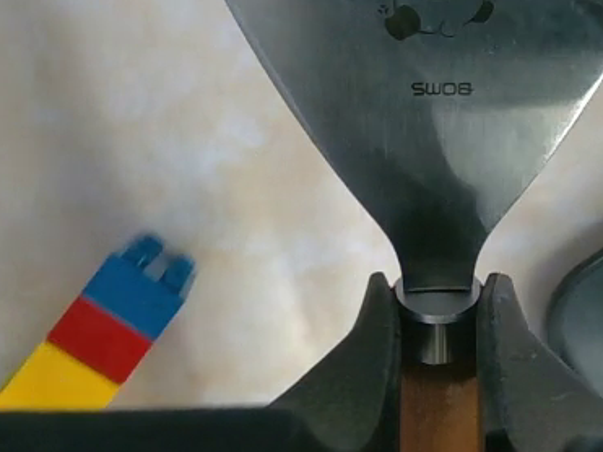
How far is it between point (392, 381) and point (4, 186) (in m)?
0.274

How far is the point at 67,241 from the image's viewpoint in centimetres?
33.4

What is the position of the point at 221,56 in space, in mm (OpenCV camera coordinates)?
(-35, -77, 330)

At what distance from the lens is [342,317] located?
34.5cm

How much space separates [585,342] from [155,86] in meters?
0.248

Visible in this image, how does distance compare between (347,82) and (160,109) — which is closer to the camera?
(347,82)

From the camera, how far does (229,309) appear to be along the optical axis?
1.120 feet

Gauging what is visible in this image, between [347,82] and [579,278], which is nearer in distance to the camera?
[347,82]

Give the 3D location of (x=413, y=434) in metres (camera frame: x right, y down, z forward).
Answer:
(0.020, 0.038, 0.127)

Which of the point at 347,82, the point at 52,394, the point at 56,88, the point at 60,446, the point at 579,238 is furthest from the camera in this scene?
the point at 579,238

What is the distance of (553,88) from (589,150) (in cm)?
25.6

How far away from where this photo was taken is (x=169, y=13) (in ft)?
1.072

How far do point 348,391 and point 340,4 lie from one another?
5.9 cm

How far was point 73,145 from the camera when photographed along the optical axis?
330mm

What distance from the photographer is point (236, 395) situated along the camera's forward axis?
1.133ft

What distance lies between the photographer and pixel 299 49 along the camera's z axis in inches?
4.50

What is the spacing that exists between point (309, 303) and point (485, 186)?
227mm

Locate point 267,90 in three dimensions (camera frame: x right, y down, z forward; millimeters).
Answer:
(-15, -63, 332)

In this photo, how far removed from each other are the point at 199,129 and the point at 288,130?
40 millimetres

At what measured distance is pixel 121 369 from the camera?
0.277 metres

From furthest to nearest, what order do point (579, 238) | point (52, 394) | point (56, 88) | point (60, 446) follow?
point (579, 238) > point (56, 88) > point (52, 394) > point (60, 446)

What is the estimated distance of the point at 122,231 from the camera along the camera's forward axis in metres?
0.335
